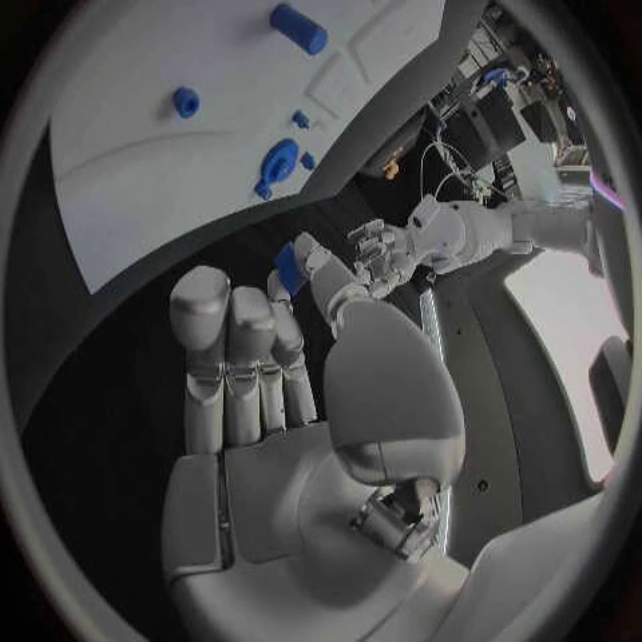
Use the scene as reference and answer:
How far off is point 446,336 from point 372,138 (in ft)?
7.243

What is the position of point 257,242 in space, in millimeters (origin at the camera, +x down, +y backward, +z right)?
(-325, -865, -300)

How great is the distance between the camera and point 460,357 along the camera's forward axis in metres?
1.606

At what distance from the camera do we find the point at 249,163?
0.175 meters

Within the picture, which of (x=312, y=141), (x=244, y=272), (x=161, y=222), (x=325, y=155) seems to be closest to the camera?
(x=161, y=222)

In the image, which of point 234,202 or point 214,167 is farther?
point 234,202

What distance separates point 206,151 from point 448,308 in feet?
9.266

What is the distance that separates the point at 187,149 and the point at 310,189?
0.379 meters

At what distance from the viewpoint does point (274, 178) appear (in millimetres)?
214

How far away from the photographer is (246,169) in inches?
7.08

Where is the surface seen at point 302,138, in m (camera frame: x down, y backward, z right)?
(-0.210, -0.207, -0.019)

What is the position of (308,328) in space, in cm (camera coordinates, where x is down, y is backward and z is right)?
(2.5, -85.3, -3.7)

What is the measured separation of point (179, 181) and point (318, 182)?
39.1 centimetres

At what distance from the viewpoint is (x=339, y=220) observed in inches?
62.59

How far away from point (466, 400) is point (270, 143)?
200.3 cm

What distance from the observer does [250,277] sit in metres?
0.757

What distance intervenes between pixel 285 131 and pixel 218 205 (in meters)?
0.111

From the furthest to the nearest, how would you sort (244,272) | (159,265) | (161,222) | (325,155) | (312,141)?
(244,272), (325,155), (312,141), (159,265), (161,222)

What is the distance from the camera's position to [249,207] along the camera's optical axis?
0.879 ft

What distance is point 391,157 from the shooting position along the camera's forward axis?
1255mm

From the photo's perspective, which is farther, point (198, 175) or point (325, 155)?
point (325, 155)

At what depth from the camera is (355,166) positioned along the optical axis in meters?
0.539

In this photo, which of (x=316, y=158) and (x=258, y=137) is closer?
(x=258, y=137)
